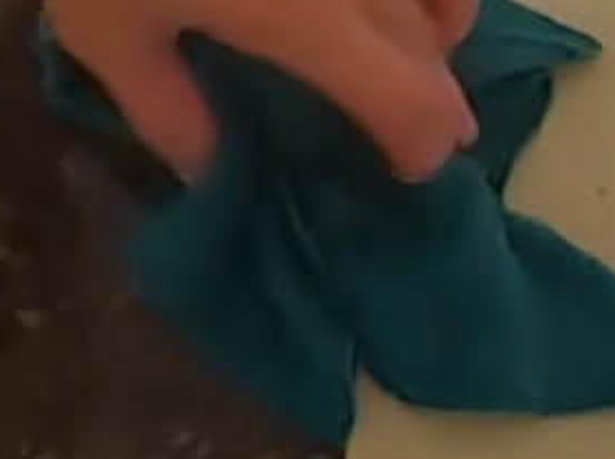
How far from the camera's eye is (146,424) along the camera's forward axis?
41.3cm

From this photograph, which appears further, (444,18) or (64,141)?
(64,141)

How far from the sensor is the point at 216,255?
1.365 feet

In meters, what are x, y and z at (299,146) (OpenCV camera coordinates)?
(-0.002, -0.023, 0.407)

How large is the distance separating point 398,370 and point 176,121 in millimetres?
92

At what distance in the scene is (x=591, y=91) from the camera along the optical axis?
435mm

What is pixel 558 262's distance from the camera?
41.3 cm

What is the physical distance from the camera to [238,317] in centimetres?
41.3

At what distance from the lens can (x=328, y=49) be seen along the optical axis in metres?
0.354

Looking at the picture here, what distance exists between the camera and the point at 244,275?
0.413 m

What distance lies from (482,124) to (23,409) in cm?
15.4

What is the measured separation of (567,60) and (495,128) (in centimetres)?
2.8

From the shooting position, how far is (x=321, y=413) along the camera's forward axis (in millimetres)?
405

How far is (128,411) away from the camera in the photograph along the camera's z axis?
0.414 m

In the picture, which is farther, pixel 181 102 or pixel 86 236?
pixel 86 236

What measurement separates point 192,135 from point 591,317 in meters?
0.121

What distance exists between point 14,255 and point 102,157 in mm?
38

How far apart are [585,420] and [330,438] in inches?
2.78

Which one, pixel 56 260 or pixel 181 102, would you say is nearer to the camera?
pixel 181 102

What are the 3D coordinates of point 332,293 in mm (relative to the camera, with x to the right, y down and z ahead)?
(7, 18, 408)

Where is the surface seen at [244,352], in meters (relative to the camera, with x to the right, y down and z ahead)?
(-0.017, 0.034, 0.412)
